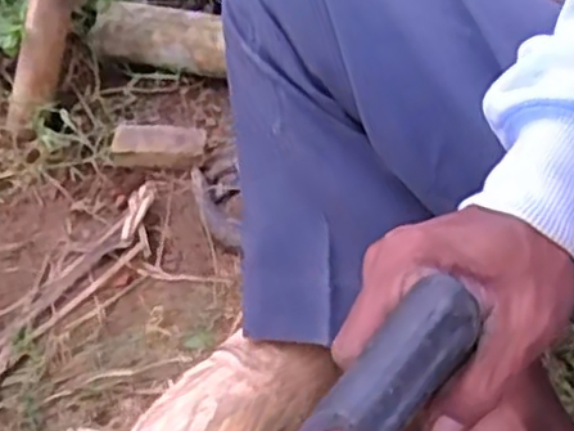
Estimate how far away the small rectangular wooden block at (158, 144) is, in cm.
81.7
